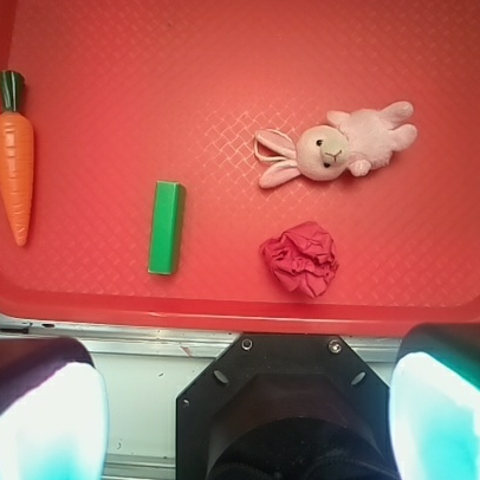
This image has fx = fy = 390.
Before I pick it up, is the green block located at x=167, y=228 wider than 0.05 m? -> no
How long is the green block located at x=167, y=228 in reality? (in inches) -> 2.5 in
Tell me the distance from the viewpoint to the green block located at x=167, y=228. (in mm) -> 267 mm
